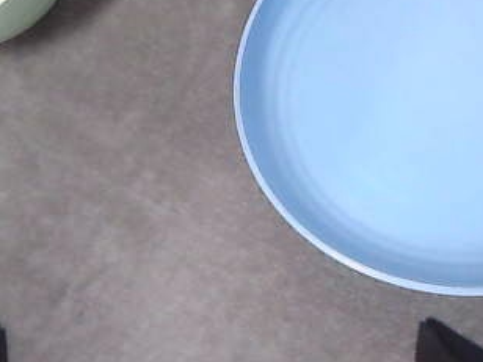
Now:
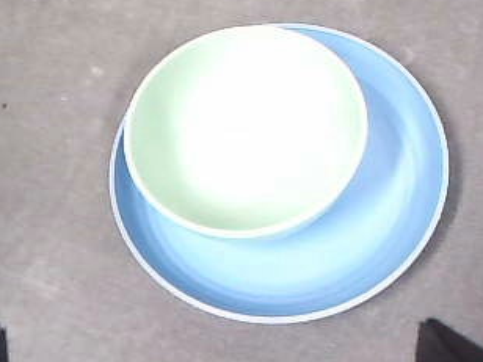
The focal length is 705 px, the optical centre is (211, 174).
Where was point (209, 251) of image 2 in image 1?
[356, 181]
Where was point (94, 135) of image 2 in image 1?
[223, 20]
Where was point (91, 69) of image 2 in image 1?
out of view
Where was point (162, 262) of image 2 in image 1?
[293, 191]
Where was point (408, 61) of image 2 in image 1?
out of view
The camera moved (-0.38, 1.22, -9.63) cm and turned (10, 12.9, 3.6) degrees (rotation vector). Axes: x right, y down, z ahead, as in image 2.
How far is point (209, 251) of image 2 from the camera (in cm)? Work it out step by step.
Match in image 1: (356, 181)
Lens distortion: small
Corrected for the turn = (356, 181) rotated by (-10, -12.9, -3.6) degrees = (200, 300)
Disparity in y = 300 - 251 = 49 px
Pixels from centre = 300 - 174 = 126 px
Depth = (focal length · move down - pixels from centre · move ahead) / disparity = (705 · 1.22 - 126 · (-9.63)) / 49 = (860.1 - (-1213.38)) / 49 = 2073.48 / 49 = 42.3 cm
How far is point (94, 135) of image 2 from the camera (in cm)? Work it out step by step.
Match in image 1: (223, 20)
Lens distortion: small
Corrected for the turn = (223, 20) rotated by (-10, -12.9, -3.6) degrees = (57, 148)
Disparity in x = 57 - 94 = -37 px
Pixels from centre = 57 - 211 = -154 px
Depth = (focal length · move right - pixels from centre · move ahead) / disparity = (705 · (-0.38) - (-154) · (-9.63)) / (-37) = (-267.9 - 1483.02) / (-37) = -1750.92 / (-37) = 47.3 cm
